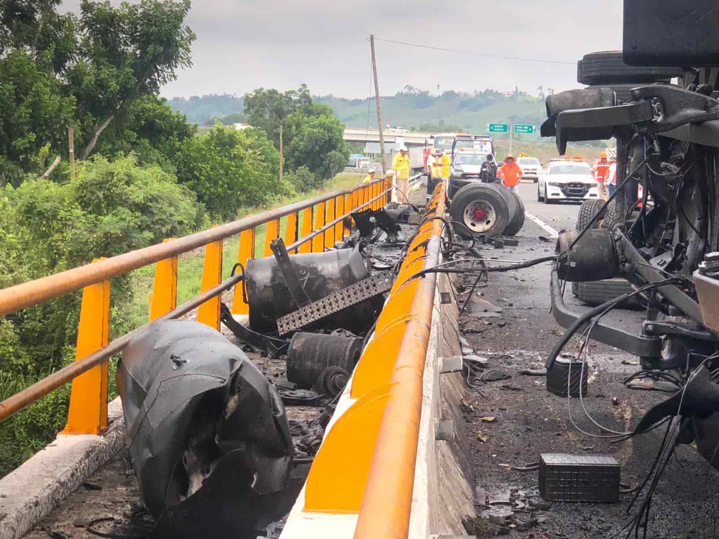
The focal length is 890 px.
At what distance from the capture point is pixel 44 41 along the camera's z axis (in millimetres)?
45926

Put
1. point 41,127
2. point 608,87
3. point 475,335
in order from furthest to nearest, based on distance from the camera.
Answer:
1. point 41,127
2. point 475,335
3. point 608,87

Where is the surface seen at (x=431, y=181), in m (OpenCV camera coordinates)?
(3.31, -4.04, 40.81)

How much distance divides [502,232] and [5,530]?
14.9 meters

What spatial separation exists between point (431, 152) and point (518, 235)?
2465 cm

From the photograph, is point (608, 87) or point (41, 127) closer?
point (608, 87)

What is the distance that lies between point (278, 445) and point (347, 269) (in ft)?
12.2

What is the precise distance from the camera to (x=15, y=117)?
37.5 m

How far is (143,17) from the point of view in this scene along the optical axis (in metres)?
47.5

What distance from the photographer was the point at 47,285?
360cm

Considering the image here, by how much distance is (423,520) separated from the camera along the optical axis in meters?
2.28

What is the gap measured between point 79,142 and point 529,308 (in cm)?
3648

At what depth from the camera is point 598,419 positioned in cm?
593

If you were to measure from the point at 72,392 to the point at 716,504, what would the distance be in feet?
10.9

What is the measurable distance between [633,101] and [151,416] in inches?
106

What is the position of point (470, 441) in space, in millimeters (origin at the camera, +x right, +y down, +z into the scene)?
(690, 1074, 5536)

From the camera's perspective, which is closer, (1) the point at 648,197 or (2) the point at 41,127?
(1) the point at 648,197

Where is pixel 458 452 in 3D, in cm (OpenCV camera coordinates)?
(54, 100, 486)

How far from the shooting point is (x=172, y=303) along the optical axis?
5363mm

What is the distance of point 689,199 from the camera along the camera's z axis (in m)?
4.66

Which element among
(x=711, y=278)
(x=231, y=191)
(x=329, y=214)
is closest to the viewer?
(x=711, y=278)

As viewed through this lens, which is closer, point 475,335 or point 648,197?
point 648,197

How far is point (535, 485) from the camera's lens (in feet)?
15.9
